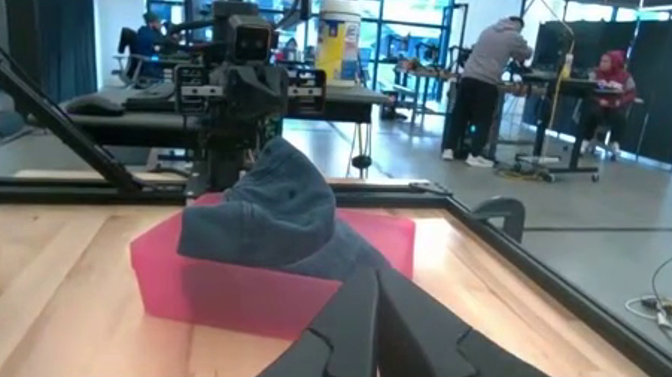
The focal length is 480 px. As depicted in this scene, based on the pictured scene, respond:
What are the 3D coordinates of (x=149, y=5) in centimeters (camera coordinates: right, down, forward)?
(-190.1, -186.7, 496.9)

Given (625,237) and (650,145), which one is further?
(650,145)

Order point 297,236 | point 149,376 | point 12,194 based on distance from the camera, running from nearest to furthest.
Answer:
point 149,376 → point 297,236 → point 12,194

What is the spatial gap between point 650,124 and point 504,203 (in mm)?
5147

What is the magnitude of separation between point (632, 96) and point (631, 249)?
94.60 inches

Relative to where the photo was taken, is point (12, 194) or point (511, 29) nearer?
point (12, 194)

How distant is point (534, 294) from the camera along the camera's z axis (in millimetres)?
549

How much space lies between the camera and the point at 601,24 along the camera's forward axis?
16.282 ft

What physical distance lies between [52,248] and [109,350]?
0.767 ft

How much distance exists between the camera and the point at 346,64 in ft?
4.195

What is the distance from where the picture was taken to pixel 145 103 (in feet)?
3.689

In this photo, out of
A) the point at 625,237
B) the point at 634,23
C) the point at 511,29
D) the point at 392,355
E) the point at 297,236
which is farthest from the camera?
the point at 634,23

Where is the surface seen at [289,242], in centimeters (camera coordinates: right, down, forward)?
(-4.1, 4.8, 42.8)

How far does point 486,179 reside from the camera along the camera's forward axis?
169.46 inches

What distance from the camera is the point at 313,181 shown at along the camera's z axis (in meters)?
0.488

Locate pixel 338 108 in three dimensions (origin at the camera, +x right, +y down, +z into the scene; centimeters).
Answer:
(0.7, -18.5, 112.7)

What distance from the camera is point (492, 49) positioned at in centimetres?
433.3

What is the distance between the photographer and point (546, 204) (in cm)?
377.8

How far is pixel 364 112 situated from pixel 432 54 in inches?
170.98

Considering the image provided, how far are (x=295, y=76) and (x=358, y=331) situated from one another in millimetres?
565

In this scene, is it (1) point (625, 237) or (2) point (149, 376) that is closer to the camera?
(2) point (149, 376)

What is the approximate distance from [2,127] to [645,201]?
16.349 feet

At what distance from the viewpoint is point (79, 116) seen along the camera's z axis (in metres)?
1.020
